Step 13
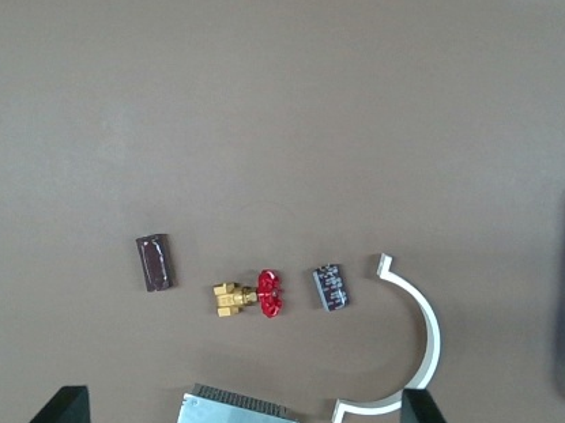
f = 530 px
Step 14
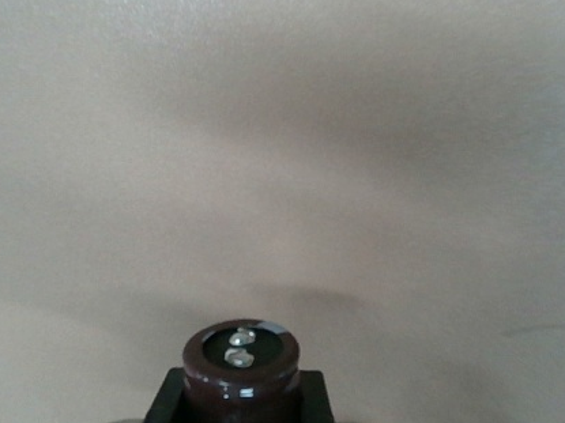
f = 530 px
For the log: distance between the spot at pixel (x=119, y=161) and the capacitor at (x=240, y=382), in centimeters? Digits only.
8.8
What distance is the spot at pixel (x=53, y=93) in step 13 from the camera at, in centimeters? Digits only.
60.1
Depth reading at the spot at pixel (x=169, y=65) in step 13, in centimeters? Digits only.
60.1
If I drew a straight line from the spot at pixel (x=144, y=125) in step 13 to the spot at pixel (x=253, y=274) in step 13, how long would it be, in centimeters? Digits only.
21.0
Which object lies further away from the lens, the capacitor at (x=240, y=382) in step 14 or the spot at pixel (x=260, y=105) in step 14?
spot at pixel (x=260, y=105) in step 14
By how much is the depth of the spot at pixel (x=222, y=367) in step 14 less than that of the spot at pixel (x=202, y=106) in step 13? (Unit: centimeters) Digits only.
47.0
